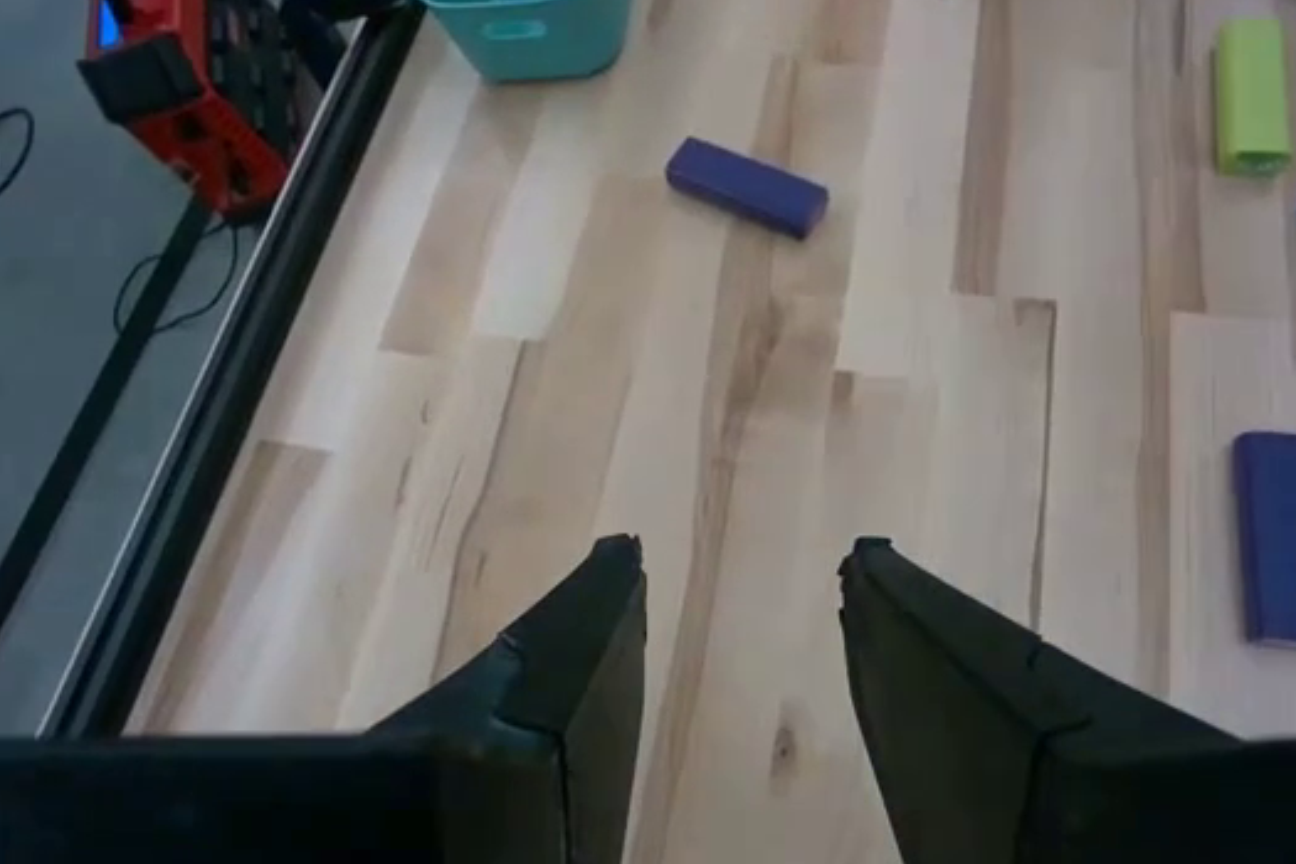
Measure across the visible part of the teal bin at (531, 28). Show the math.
Real size ≈ 9.1 cm
Opposite edges: (448, 30), (625, 30)
Size in the image = 625 - 448 = 177 px
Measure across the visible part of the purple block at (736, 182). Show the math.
Real size ≈ 7.9 cm
Opposite edges: (673, 157), (822, 217)
Size in the image = √((822 - 673)² + (217 - 157)²) = 161 px
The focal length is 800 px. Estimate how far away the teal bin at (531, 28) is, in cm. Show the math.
Depth = focal length · real size / size in the image = 800 · 9.1 / 177 = 41.1 cm
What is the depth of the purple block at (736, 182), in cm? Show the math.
Depth = focal length · real size / size in the image = 800 · 7.9 / 161 = 39.3 cm
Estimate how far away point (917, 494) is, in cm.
31.8
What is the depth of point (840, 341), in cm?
34.9
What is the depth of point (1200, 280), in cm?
33.0
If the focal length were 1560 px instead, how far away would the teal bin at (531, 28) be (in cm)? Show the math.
Depth = focal length · real size / size in the image = 1560 · 9.1 / 177 = 80.2 cm
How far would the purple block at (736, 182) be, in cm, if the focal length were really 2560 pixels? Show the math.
Depth = focal length · real size / size in the image = 2560 · 7.9 / 161 = 125.6 cm
